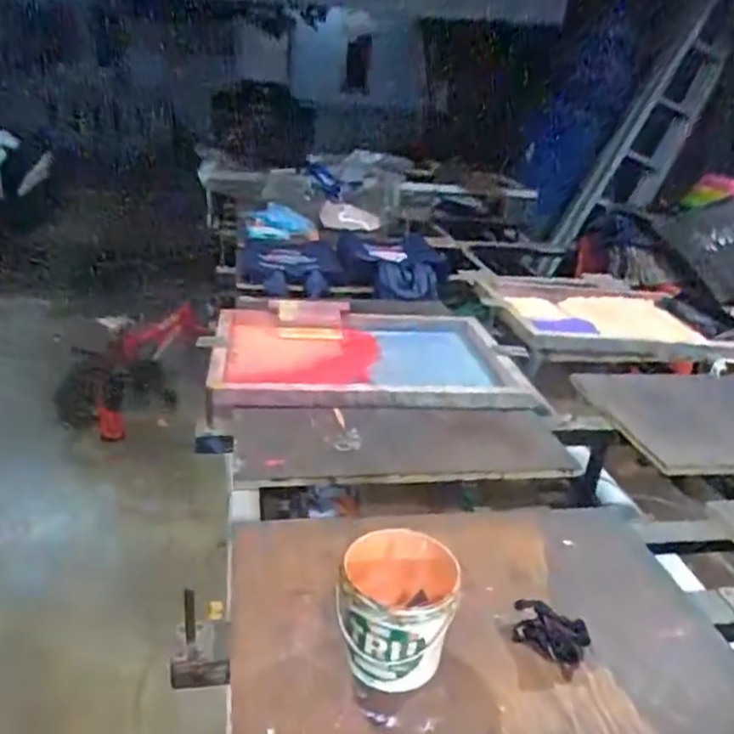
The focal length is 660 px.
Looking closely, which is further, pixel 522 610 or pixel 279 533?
pixel 279 533

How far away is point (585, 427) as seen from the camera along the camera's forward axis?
1404 mm

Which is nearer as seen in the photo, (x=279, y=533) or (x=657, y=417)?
(x=279, y=533)

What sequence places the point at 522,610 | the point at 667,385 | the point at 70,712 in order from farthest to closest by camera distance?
the point at 70,712
the point at 667,385
the point at 522,610

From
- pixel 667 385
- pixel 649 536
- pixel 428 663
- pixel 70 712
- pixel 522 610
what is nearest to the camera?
pixel 428 663

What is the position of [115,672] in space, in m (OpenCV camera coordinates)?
(-0.771, 0.935, 2.025)

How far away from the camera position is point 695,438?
5.191 feet

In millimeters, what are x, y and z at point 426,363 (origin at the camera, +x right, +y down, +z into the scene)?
(147, -10, 1652)

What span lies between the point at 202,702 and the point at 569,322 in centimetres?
157.6

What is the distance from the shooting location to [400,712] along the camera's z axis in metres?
0.69

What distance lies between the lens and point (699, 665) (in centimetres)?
79.6

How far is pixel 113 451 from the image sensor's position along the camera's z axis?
2664mm

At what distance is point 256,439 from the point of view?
120.1 centimetres

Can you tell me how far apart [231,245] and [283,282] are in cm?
71.4

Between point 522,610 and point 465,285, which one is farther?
point 465,285

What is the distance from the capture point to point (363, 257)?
2.28 meters

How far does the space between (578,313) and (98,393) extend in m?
1.93

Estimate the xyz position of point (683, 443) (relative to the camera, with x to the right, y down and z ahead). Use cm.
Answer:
(75.7, 18.2, 158.4)

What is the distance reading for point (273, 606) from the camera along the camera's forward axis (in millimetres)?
858

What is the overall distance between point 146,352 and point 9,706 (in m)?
1.37

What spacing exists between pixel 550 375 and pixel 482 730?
4.057 ft

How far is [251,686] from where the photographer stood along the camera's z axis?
745 millimetres

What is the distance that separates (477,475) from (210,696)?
1295 millimetres
